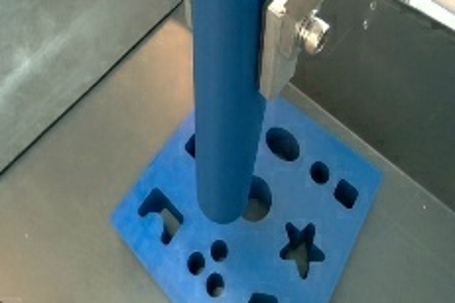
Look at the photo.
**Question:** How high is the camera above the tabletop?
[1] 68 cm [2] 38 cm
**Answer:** [2]

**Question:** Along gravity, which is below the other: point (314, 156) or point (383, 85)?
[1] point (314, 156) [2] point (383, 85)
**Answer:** [1]

